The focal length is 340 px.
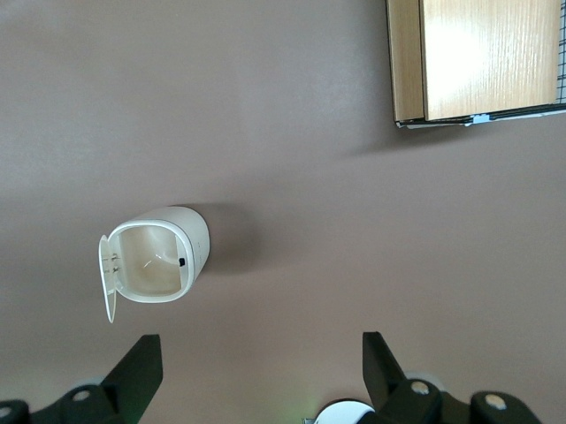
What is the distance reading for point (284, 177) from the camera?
605 millimetres

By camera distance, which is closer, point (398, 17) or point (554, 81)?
point (554, 81)

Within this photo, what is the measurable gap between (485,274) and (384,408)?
652mm

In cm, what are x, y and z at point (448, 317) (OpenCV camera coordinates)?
(31.4, 20.4, 65.7)

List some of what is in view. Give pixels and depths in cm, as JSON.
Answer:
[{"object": "trash can", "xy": [155, 253], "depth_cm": 60.9}, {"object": "lid", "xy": [109, 279], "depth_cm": 48.4}]

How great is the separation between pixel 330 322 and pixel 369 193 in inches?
10.49

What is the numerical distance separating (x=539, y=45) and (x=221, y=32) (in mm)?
445

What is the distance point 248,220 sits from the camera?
0.625m

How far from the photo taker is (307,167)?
0.599 metres

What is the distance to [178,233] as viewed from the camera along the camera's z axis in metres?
0.493

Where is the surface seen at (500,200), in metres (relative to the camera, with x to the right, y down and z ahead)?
(0.379, -0.023, 0.601)

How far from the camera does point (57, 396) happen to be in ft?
2.404

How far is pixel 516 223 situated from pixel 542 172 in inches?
3.78

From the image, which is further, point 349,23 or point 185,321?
point 185,321

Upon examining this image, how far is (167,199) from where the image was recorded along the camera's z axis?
621mm

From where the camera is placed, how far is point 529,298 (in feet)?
2.104

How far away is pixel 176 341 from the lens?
69.1cm
